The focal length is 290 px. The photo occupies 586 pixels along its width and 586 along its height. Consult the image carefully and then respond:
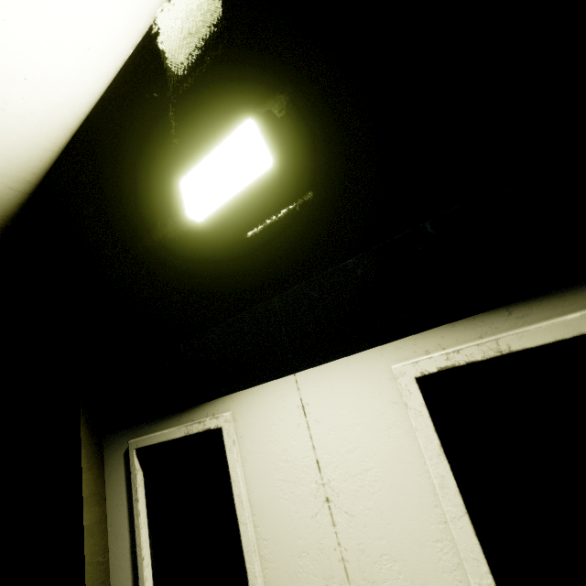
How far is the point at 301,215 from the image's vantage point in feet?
3.49

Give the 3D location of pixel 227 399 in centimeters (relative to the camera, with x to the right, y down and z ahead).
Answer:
(-29, 47, 130)

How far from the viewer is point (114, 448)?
1.74 meters

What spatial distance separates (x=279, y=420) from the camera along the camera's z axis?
3.73ft

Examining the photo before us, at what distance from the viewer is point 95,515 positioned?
1.66 meters

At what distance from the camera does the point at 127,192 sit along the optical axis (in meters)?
1.82

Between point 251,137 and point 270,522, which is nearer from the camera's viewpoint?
point 251,137

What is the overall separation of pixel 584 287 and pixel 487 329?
0.23 meters

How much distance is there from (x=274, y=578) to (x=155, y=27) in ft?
6.87

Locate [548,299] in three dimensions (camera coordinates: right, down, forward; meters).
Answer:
(0.65, 0.02, 0.75)

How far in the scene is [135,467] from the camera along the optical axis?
5.17ft

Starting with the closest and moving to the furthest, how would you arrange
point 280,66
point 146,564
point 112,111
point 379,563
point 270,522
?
1. point 379,563
2. point 270,522
3. point 280,66
4. point 112,111
5. point 146,564

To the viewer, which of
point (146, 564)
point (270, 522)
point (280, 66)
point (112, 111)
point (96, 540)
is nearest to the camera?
point (270, 522)

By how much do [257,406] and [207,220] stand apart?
0.78 meters

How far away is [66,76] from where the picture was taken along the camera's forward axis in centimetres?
118

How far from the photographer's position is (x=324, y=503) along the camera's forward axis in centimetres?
100

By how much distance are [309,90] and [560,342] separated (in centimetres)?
116

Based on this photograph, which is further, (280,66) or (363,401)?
(280,66)

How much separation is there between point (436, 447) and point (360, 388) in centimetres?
26

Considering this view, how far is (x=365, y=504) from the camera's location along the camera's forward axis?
3.04ft

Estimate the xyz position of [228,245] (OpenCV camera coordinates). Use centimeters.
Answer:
(-28, -20, 125)

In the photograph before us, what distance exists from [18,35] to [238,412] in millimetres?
1614

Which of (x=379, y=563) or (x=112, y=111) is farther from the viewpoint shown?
(x=112, y=111)
